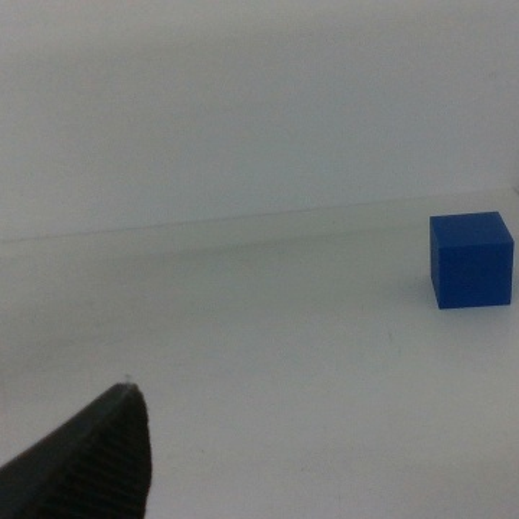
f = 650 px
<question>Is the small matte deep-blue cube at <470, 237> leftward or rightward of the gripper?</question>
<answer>right</answer>
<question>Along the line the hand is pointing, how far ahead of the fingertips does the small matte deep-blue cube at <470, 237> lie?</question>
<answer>about 328 mm</answer>
